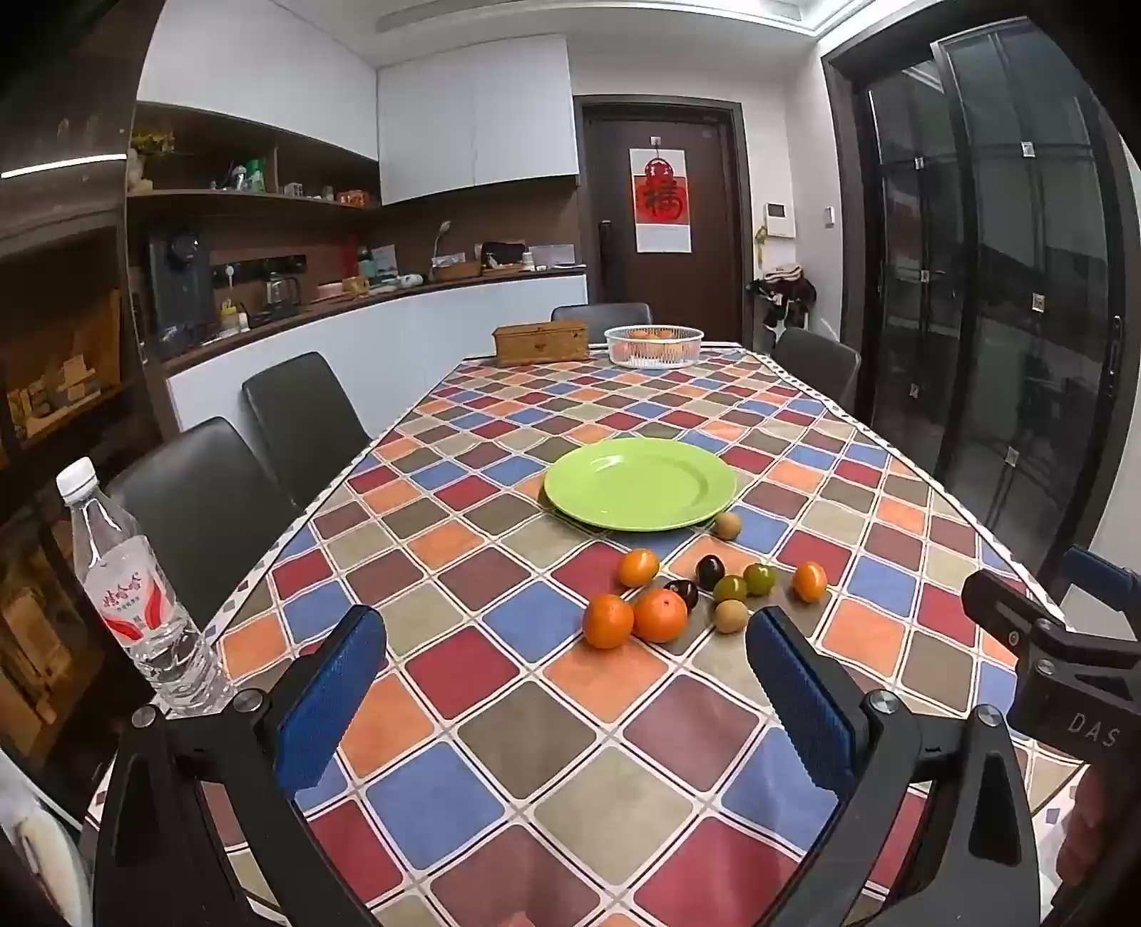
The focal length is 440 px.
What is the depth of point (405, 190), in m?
1.690
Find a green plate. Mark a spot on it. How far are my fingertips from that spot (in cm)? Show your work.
Where the fingertips would meet: at (564, 599), depth ≈ 13.1 cm
Green plate: at (624, 484), depth ≈ 50.3 cm
Forward = object depth − fingertip depth = 50.3 − 13.1 = 37.2 cm
Right of the fingertips ≈ 6.8 cm
Down from the fingertips ≈ -3.5 cm
Distance = √(forward² + right² + down²) = √(37.2² + 6.8² + (-3.5)²) = 38.0 cm
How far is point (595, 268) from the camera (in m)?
2.165
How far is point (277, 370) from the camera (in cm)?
96.4
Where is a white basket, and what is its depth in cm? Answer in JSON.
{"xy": [635, 346], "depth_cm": 99.2}
